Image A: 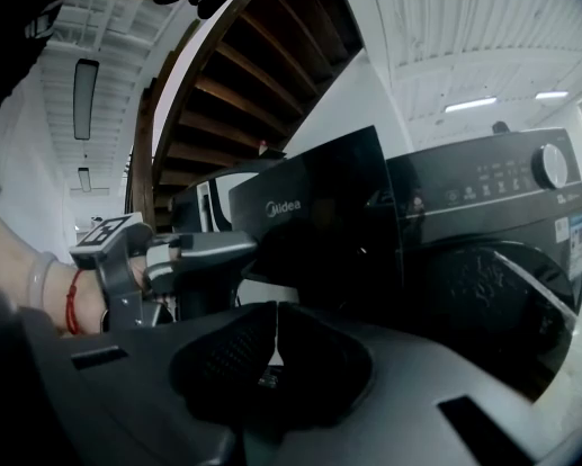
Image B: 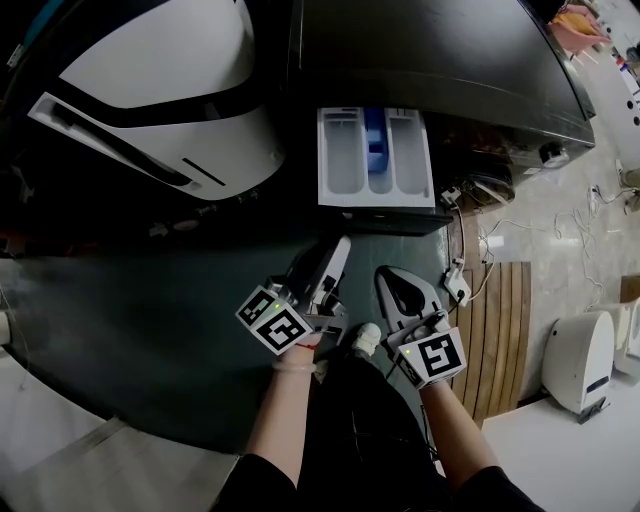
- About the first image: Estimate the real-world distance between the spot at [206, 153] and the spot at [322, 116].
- 127.8 cm.
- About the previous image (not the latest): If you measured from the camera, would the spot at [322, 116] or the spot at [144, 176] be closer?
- The spot at [144, 176].
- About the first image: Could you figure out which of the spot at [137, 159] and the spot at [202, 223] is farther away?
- The spot at [137, 159].
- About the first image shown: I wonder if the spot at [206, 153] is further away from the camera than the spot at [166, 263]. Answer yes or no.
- Yes.
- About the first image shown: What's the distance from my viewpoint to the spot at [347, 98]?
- 143.7 cm.
